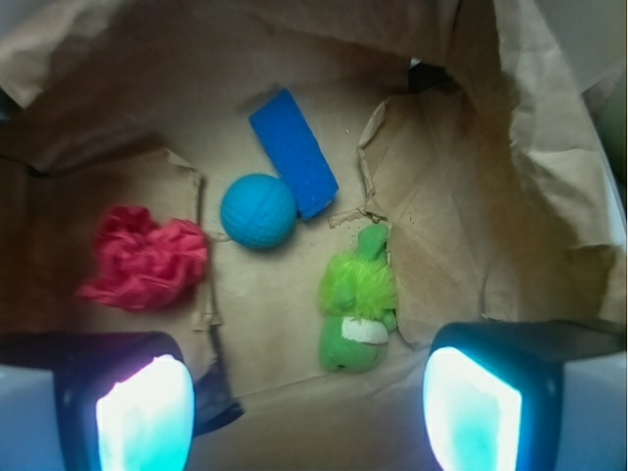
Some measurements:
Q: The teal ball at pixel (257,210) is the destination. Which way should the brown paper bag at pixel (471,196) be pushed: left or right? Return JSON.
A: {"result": "left"}
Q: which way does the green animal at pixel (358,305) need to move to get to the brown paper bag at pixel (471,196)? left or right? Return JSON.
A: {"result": "right"}
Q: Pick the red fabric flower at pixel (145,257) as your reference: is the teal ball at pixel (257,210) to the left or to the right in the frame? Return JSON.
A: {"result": "right"}
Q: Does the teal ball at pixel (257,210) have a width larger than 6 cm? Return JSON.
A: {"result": false}
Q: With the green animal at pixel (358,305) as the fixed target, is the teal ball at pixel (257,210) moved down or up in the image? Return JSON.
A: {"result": "down"}
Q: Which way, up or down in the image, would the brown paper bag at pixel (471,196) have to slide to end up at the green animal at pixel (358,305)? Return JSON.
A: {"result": "down"}
